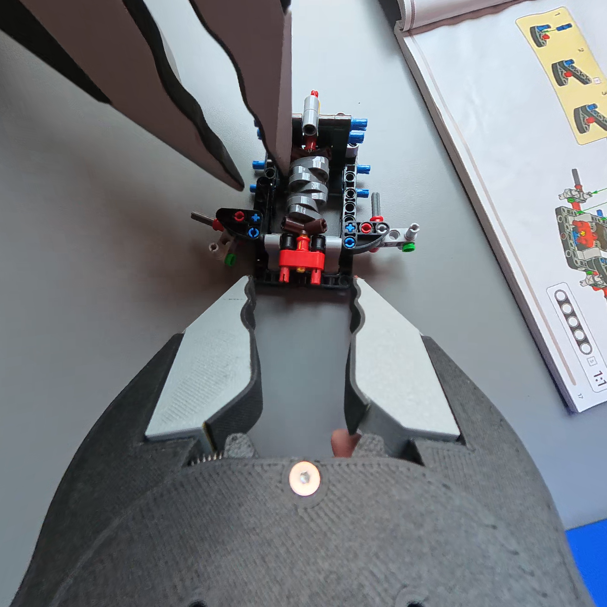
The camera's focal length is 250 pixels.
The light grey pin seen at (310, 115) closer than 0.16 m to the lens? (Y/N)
Y

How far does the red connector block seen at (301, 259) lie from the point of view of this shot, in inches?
5.0 in

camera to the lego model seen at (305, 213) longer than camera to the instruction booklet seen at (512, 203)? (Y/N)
N

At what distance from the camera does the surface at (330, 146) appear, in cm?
13.6 cm

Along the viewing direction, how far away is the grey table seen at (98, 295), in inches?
5.9 in

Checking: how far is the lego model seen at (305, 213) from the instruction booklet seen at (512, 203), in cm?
13.5 cm

